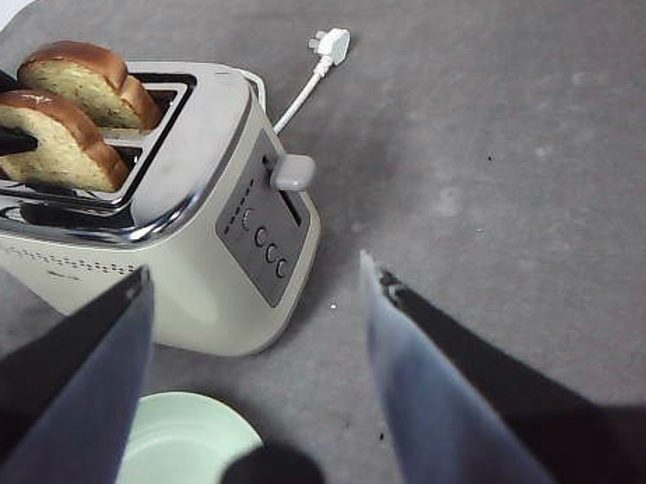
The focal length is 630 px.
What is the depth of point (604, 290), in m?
0.427
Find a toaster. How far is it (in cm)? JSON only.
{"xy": [211, 210], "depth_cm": 38.3}
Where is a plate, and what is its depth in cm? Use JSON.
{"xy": [186, 435], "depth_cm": 46.2}
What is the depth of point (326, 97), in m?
0.654
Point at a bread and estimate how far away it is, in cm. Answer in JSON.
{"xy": [72, 155], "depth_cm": 41.0}
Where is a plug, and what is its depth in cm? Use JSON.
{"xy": [332, 44], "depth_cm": 66.6}
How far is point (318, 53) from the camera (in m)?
0.707
